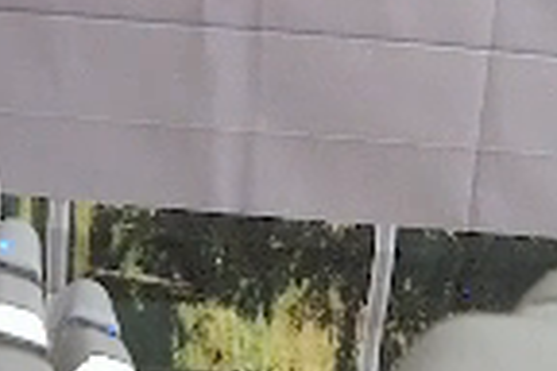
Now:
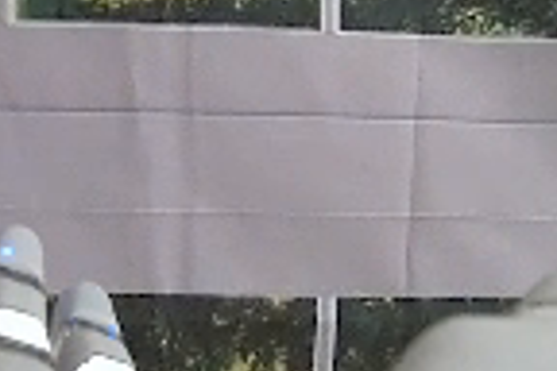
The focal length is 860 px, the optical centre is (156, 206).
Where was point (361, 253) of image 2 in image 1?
[426, 184]
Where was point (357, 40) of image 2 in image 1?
out of view
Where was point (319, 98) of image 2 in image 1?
[392, 22]
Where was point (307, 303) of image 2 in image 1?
[366, 231]
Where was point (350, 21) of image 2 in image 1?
out of view
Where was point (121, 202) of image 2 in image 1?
[183, 117]
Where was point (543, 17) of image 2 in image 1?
out of view
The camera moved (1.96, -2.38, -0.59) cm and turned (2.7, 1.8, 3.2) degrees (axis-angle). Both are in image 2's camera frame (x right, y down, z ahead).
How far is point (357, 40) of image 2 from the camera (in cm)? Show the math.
In image 1: out of view, so can't triangulate
Depth ≈ 53.5 cm
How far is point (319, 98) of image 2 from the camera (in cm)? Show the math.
In image 1: (392, 22)
Lens distortion: small, but non-square pixels can throw off triangulation
Depth ≈ 53.4 cm
